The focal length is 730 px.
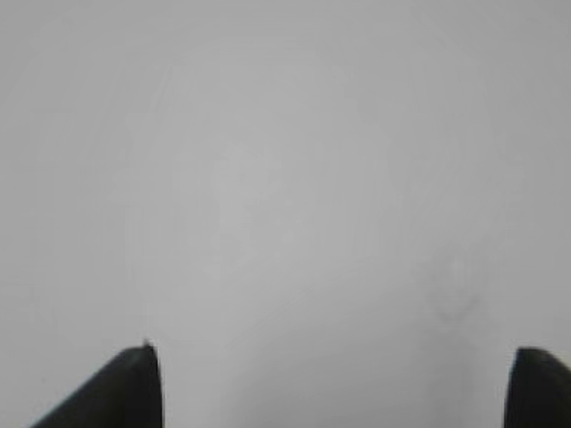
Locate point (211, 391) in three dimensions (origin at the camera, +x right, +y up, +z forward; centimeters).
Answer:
(-3.1, -7.5, 31.0)

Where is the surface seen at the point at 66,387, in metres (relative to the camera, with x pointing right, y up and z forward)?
(-0.091, -0.072, 0.311)

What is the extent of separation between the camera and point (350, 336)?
315 mm

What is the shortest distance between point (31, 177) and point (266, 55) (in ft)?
0.395

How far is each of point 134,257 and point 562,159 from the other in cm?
20.0

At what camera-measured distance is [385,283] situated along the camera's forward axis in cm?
32.1

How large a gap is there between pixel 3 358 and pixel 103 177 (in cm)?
8.7

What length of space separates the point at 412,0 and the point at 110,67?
0.486ft

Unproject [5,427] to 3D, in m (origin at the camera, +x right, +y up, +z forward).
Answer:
(-0.114, -0.087, 0.307)

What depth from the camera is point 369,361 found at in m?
0.313

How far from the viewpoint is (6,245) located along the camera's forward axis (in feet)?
1.066

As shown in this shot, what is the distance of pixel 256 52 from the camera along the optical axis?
34.8 cm

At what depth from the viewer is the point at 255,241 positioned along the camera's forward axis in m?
0.325

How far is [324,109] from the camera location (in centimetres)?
34.1

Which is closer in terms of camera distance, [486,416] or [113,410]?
[113,410]

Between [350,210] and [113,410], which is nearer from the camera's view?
[113,410]

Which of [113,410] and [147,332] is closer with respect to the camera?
[113,410]

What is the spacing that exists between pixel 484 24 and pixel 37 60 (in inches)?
8.35

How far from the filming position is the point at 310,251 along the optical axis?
1.064 ft

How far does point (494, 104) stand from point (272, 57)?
0.107 metres

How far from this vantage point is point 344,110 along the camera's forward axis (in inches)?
13.42
